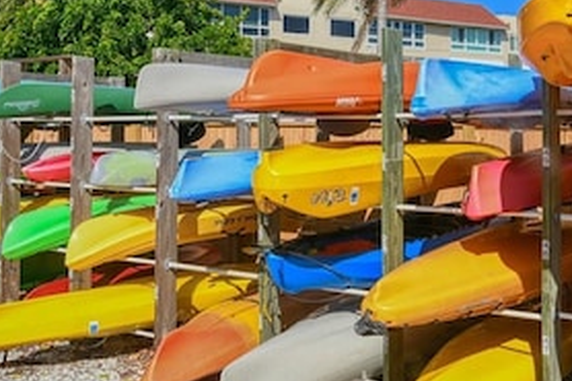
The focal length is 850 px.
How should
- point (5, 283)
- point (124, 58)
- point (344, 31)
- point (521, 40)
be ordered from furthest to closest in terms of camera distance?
point (344, 31), point (124, 58), point (5, 283), point (521, 40)

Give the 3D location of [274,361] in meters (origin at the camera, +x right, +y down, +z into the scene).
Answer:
(-0.06, 0.94, 4.76)

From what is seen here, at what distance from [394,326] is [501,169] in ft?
3.30

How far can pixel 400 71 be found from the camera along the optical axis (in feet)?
15.4

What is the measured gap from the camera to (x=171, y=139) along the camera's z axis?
5.99 metres

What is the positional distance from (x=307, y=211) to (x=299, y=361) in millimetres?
841

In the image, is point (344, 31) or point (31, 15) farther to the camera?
point (344, 31)

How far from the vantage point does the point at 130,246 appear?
6192mm

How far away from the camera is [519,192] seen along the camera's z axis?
4.37m

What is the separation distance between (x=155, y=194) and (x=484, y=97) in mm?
2957

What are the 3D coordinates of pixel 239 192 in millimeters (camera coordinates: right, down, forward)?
(-305, 9, 5658)

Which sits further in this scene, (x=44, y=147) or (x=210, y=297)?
(x=44, y=147)

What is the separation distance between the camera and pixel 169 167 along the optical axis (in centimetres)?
595

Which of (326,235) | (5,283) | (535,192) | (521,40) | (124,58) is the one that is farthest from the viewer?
(124,58)

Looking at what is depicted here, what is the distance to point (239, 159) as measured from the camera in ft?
18.9

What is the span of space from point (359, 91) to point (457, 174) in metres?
0.95

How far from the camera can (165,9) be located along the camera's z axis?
15.3 meters

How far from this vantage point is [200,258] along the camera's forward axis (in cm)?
710

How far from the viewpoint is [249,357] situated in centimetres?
476

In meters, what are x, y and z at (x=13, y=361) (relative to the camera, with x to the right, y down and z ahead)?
(-1.99, 1.24, 6.38)

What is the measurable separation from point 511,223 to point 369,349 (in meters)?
1.13

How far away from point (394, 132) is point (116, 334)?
3.03 metres

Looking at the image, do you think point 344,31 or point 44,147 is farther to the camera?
point 344,31
